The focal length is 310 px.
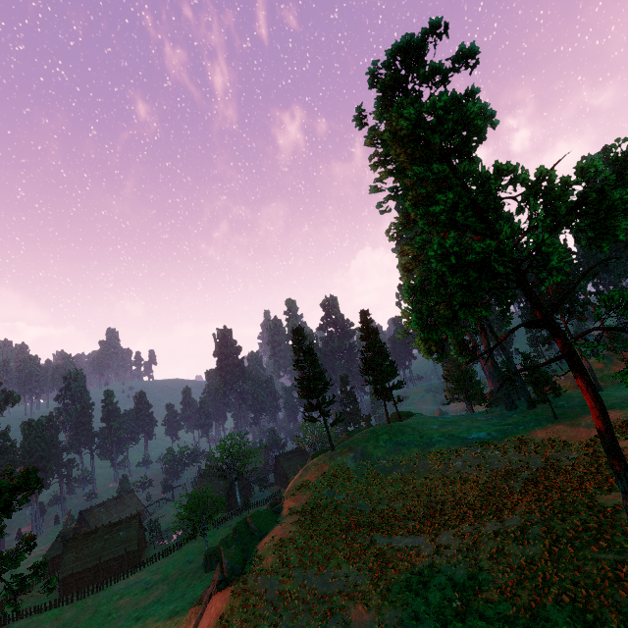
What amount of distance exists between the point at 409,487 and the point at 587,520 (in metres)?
16.3

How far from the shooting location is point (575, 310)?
171ft

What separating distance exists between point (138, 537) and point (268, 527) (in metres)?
48.4

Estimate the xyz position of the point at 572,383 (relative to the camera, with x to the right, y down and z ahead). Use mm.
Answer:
(44414, 11883, 53938)

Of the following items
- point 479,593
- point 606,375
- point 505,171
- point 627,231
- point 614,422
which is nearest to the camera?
point 505,171

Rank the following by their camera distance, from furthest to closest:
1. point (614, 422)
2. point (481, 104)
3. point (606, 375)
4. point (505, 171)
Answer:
point (606, 375), point (614, 422), point (481, 104), point (505, 171)

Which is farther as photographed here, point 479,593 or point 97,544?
point 97,544

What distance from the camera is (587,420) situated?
29984 mm

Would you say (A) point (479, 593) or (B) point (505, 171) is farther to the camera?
(A) point (479, 593)

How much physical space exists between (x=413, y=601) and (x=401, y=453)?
18.9 metres

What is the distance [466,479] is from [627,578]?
51.6 feet

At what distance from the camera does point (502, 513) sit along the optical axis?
20141mm

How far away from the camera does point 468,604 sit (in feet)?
49.9

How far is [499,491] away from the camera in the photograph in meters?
24.5

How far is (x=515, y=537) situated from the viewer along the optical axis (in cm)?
1723

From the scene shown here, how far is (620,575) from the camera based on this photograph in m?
13.2

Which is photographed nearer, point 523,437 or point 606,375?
point 523,437

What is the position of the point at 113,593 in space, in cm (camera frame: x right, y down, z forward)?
(-2990, 4159, 4678)

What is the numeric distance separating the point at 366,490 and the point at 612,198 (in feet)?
104

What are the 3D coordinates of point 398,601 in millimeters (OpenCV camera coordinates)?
(4764, 16110, 17625)

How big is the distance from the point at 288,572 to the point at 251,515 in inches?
348

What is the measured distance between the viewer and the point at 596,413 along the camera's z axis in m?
10.3

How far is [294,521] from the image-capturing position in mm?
28219
